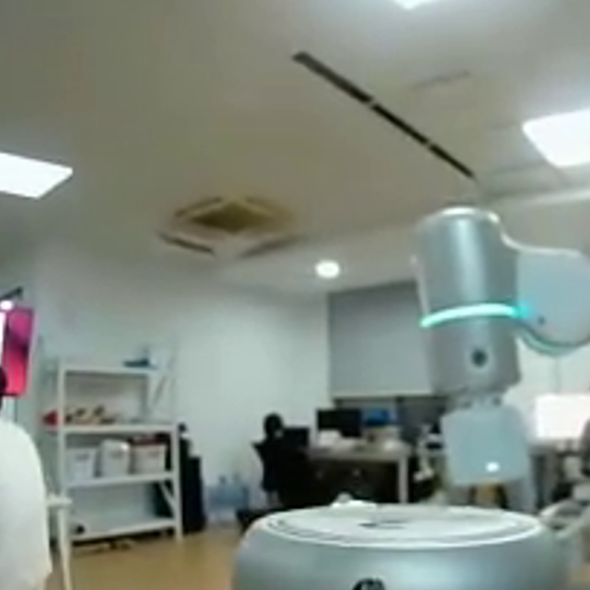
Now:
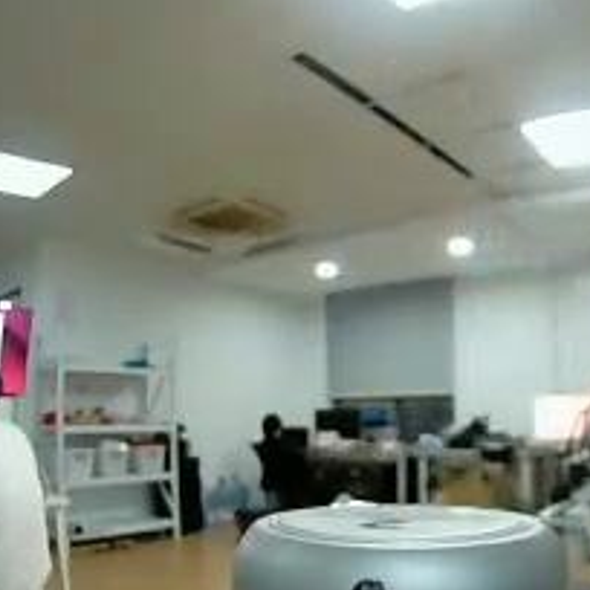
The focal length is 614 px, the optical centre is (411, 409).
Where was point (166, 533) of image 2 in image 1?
[167, 533]
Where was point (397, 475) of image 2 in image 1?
[398, 475]
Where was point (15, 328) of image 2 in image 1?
[16, 328]
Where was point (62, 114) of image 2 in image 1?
[63, 115]
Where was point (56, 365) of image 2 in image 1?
[57, 366]
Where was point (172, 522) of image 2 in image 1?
[173, 521]
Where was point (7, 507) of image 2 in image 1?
[8, 507]
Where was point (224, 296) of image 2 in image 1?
[225, 296]
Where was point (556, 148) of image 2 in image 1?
[557, 148]
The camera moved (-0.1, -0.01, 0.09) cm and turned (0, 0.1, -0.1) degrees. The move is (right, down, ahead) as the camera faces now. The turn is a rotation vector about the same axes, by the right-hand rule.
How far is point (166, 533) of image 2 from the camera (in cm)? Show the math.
Match in image 1: (167, 533)
Lens distortion: too large to triangulate
Depth ≈ 497.7 cm
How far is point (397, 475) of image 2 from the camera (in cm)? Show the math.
Match in image 1: (398, 475)
Lens distortion: small
Corrected for the turn = (398, 475) rotated by (0, -0.1, 0.1) degrees = (397, 475)
Parallax in x = 397 − 397 = 0 px, too small to triangulate
Depth ≈ 568.4 cm
